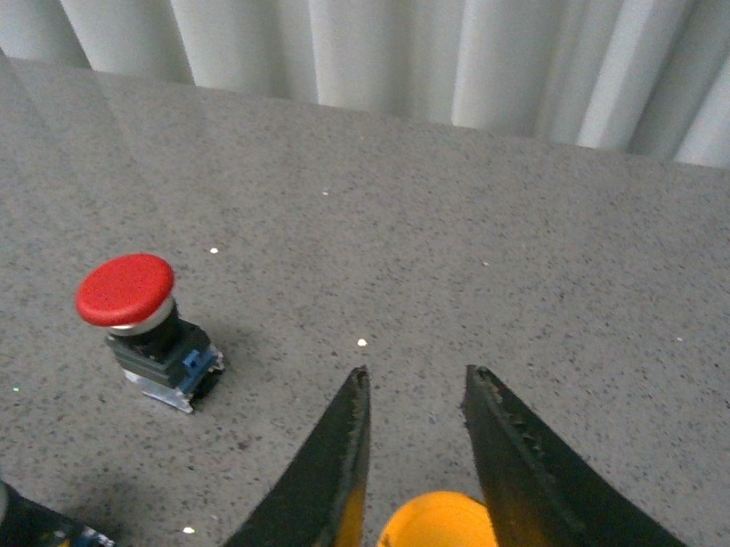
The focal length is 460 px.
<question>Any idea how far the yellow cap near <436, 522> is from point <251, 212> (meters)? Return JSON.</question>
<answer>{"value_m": 0.273}</answer>
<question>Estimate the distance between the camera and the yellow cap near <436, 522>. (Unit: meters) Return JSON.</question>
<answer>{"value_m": 0.118}</answer>
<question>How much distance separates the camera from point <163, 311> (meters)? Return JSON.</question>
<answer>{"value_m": 0.186}</answer>
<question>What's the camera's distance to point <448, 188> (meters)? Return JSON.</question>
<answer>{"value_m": 0.356}</answer>
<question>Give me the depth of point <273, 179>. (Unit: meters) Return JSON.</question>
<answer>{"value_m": 0.374}</answer>
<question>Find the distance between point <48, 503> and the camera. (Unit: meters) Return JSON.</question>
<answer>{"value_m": 0.197}</answer>
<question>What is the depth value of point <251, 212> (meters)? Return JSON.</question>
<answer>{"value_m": 0.343}</answer>
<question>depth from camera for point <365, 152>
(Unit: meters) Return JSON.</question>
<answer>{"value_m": 0.399}</answer>
